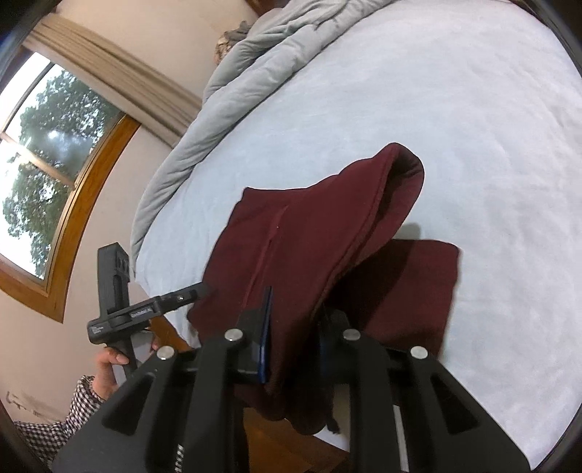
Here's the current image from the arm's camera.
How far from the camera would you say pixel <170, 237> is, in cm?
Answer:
64.3 cm
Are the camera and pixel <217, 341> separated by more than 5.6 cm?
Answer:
Yes
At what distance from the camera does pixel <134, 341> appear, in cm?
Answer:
19.6 cm
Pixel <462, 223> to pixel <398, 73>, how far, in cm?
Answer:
39.6 cm
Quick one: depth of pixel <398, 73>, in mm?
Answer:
364 mm
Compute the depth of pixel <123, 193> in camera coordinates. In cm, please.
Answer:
111.7 cm
